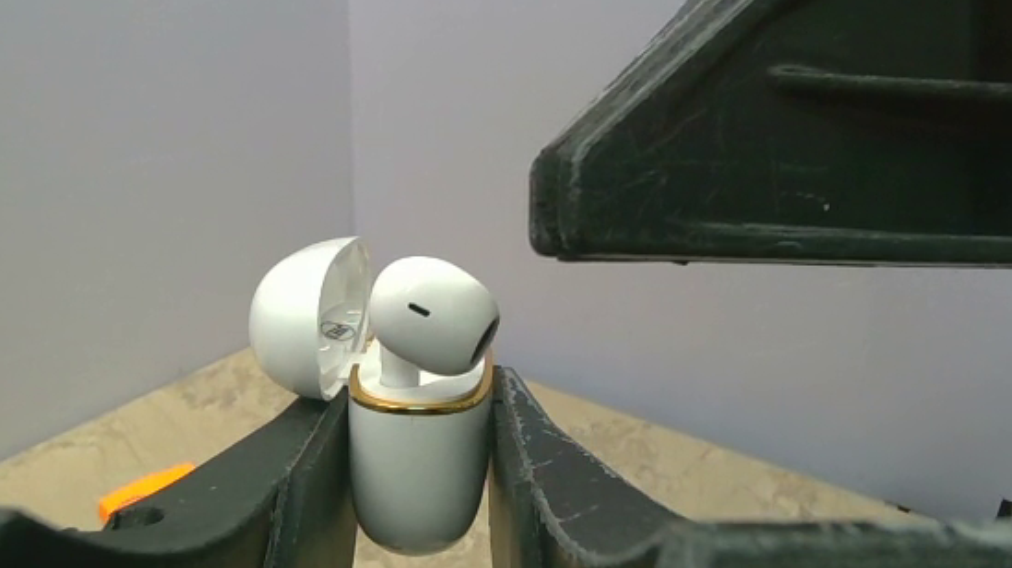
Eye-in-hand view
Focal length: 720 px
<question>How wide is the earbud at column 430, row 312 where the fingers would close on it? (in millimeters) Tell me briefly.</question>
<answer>Looks like 18 millimetres.</answer>
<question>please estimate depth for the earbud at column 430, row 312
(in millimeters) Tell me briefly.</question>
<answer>It's roughly 96 millimetres from the lens.</answer>
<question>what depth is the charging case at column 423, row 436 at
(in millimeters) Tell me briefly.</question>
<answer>It's 105 millimetres away.</answer>
